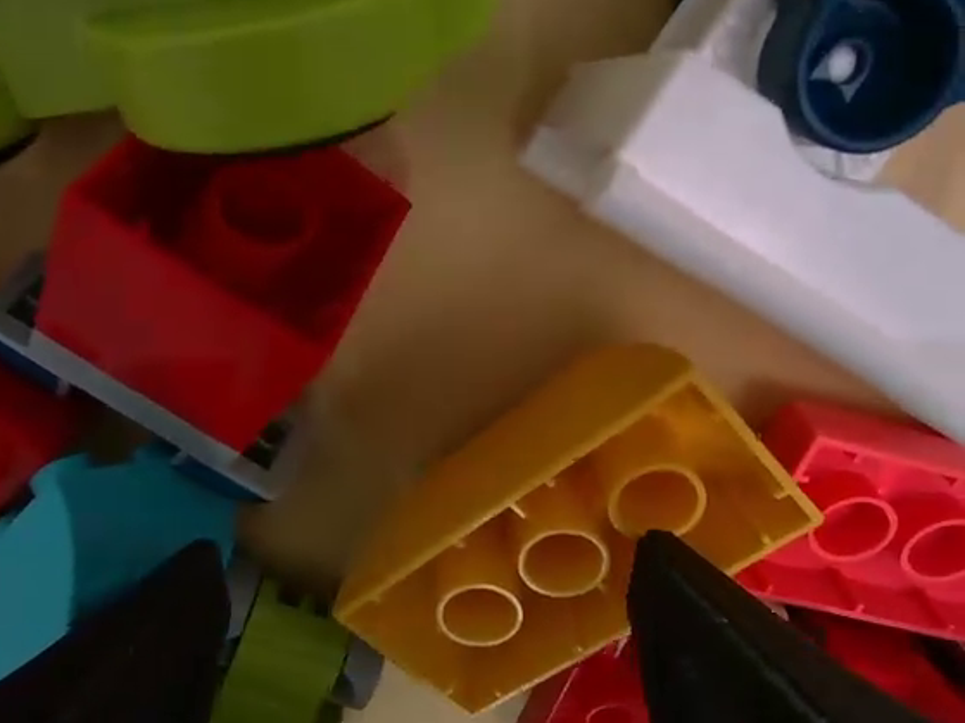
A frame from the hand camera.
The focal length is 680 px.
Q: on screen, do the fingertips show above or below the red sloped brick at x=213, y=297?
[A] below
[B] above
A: [A]
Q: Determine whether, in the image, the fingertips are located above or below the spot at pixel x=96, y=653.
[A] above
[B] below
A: [A]
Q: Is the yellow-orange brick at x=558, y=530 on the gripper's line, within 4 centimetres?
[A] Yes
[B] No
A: [A]
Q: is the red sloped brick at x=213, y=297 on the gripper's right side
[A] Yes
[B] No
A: [B]
